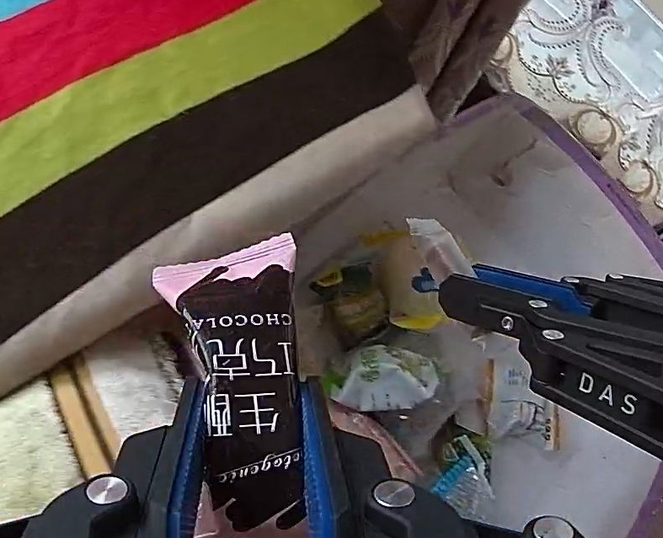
Q1. does point x=88, y=312 exceed 8 inches in distance from the camera
A1. No

Q2. How much distance separates the camera from point x=398, y=332? Answer in inches.
A2. 13.1 inches

Q3. Estimate the distance from the camera to point x=156, y=93. Answer in inches.
A3. 8.4 inches

Q4. If you stretched a string from point x=398, y=332 straight to point x=303, y=145, how long would it be? Answer in inches.
A4. 6.0 inches

Q5. Is point x=237, y=217 more remote from the camera than point x=382, y=248?
A5. No

Q6. How far off is point x=88, y=312 from point x=237, y=217? Answer in inches.
A6. 2.7 inches

